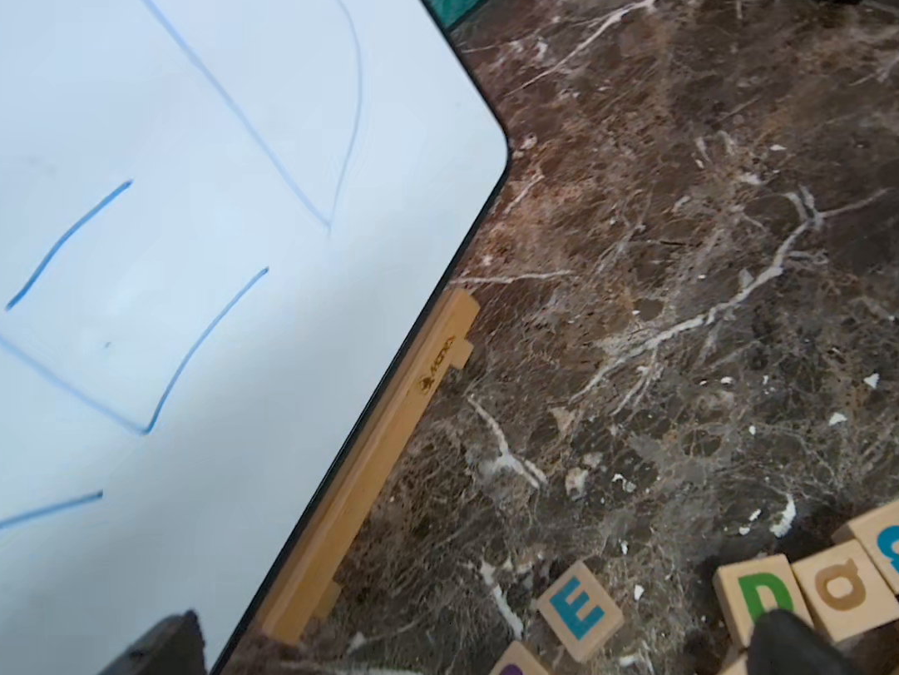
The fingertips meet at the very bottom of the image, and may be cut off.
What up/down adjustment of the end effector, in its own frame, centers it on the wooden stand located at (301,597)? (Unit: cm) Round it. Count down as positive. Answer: 14
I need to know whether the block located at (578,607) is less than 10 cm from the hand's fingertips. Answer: no
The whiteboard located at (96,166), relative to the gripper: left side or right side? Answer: left
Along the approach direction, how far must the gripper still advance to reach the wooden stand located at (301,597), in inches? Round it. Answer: 5
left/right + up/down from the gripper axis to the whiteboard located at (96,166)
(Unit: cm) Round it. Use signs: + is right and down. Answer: (-14, -4)
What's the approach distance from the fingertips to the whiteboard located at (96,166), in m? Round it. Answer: 0.16
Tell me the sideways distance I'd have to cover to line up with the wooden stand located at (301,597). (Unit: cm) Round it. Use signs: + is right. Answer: -8
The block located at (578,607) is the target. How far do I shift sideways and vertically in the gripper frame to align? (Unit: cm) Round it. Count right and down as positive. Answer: (5, 14)
